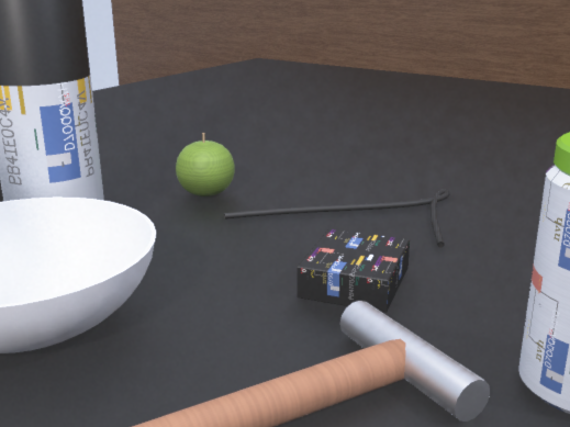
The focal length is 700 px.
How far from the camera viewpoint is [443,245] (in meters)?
0.64

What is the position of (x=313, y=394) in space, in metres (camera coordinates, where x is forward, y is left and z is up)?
(0.393, -0.016, -0.102)

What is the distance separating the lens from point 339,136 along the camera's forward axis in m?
1.01

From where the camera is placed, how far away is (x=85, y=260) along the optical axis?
56.5 centimetres

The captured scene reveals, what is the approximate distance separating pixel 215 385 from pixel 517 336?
8.38 inches

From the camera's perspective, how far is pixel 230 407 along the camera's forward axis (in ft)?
1.22

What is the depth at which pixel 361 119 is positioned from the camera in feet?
3.64

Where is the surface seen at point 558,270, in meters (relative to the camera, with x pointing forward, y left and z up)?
(0.385, -0.148, -0.031)

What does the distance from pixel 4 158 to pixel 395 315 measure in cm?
34.7

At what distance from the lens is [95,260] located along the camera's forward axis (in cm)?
56.2

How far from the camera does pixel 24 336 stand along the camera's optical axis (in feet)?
1.38

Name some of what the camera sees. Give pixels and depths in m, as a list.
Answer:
- box (354, 269): 0.527 m
- bowl (10, 271): 0.558 m

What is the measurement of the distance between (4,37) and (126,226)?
0.17m

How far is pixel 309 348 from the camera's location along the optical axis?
0.47m
